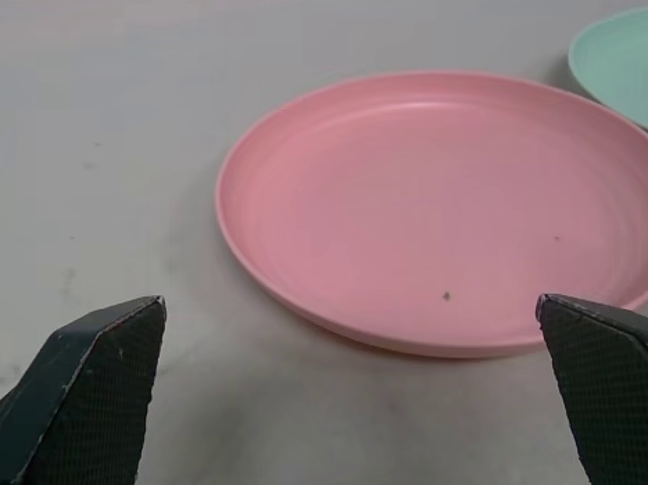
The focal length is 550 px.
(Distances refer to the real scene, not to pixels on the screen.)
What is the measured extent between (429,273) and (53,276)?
159 millimetres

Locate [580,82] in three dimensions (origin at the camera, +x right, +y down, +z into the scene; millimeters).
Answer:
(135, -85, 296)

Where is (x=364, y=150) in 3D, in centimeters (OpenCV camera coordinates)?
(2.0, -4.7, 28.2)

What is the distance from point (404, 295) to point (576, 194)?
10.0 centimetres

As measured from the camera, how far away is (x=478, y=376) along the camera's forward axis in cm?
18.3

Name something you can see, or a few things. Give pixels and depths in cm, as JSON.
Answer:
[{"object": "pink plate", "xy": [455, 208], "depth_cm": 24.7}]

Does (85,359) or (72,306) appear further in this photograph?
(72,306)

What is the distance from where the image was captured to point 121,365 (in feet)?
0.264

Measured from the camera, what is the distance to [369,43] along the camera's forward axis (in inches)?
15.37

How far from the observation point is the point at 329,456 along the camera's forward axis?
6.43 inches

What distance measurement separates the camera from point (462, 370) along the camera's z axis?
0.184 meters

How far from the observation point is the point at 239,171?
0.849 feet

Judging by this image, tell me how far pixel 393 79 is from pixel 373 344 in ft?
0.567

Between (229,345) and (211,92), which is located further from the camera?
(211,92)

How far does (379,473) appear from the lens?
0.159 metres

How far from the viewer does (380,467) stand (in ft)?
0.525

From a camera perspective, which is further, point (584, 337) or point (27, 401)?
point (584, 337)

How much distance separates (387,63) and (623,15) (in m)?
0.147
